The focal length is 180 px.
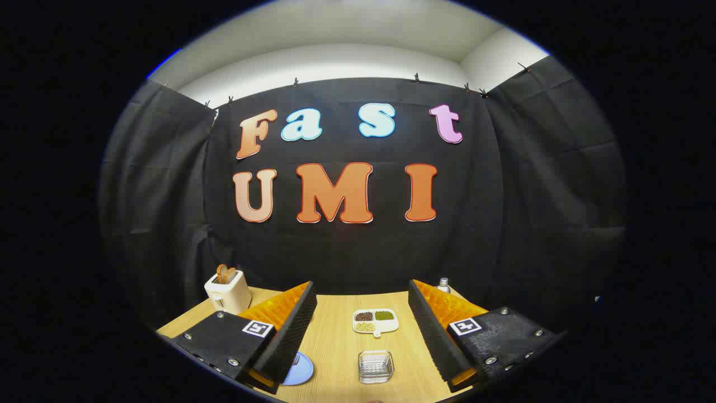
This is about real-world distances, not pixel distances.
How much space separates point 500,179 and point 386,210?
0.732 metres

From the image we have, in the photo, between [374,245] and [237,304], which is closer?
[237,304]

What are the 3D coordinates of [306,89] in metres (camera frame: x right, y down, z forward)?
(-0.332, -0.805, 0.822)

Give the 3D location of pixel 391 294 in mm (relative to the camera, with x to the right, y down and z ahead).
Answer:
(126, 430, 720)

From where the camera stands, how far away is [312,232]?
2.637 feet

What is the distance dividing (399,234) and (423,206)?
0.183 metres

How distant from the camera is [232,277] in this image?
0.513 metres

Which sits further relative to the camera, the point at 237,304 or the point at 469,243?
the point at 469,243

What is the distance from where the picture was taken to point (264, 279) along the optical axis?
82.3 cm

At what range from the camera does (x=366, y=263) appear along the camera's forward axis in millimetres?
804

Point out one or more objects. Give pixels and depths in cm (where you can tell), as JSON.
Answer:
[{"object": "small square see-through container", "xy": [375, 366]}, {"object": "cream toaster", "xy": [228, 291], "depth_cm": 41.9}, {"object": "wooden table", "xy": [336, 347]}, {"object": "blue plate", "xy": [303, 369]}, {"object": "white divided dish", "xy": [375, 321], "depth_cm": 50.5}]

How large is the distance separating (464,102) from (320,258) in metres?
1.346

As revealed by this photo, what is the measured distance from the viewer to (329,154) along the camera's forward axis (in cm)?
81.3

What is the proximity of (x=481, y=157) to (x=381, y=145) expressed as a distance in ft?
1.898

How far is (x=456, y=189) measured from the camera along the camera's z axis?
2.715 feet

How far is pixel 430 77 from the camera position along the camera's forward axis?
85.8cm

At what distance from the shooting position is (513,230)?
76.9 centimetres
